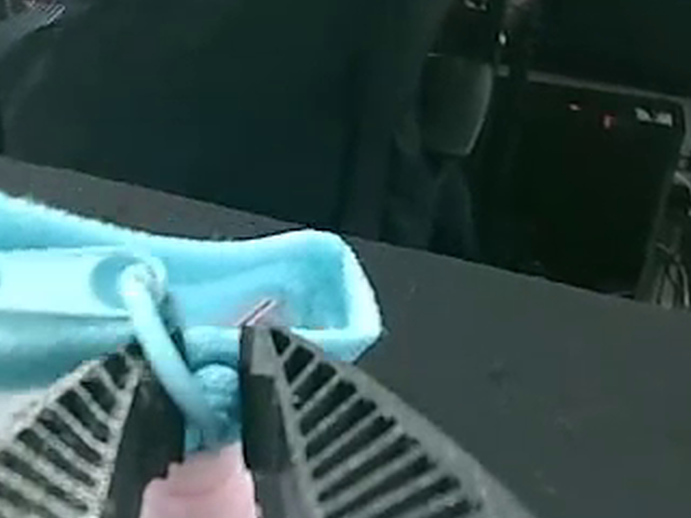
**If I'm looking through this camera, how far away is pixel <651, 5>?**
139.0 centimetres

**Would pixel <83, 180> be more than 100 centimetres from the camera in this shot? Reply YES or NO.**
NO

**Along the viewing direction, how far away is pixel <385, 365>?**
40.3 centimetres

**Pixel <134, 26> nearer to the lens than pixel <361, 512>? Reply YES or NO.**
NO

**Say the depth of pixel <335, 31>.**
69.2 centimetres

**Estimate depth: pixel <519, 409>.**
38.7 centimetres

